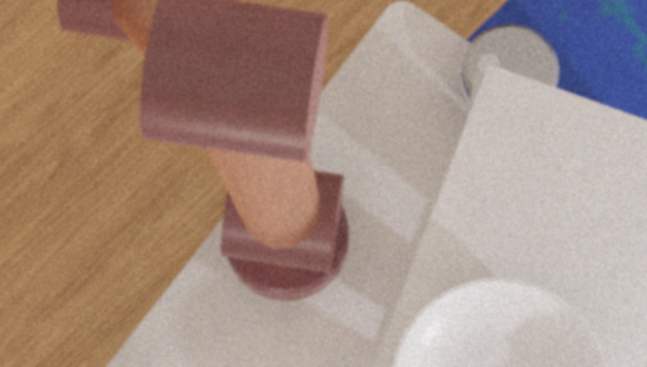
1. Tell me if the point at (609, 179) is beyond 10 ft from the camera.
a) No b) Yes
a) No
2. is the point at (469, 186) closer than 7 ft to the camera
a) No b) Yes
b) Yes
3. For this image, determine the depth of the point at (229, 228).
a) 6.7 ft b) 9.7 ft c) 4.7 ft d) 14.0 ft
c) 4.7 ft
